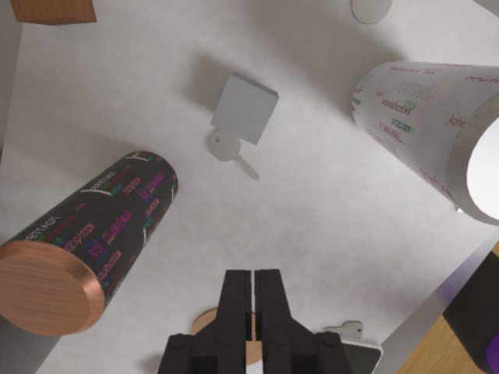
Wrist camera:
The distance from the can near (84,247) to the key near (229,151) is 0.13 m.
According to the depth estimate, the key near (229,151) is 0.24 m from the camera.
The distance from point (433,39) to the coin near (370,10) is 0.05 m.
